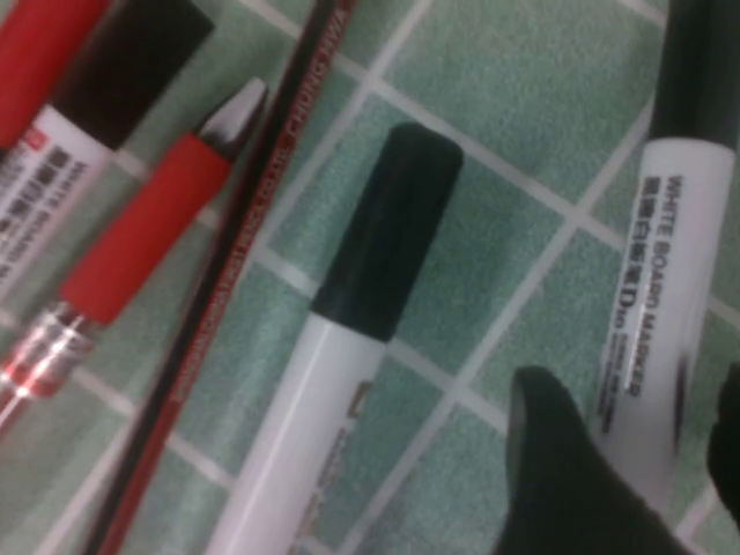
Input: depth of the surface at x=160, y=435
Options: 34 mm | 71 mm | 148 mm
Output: 148 mm
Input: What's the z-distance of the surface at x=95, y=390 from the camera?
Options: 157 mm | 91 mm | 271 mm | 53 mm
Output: 157 mm
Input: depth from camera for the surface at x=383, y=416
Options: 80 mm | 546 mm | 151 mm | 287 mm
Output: 151 mm
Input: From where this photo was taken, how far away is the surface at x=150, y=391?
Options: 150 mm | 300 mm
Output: 150 mm
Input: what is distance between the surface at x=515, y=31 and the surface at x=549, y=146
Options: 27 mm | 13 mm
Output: 27 mm
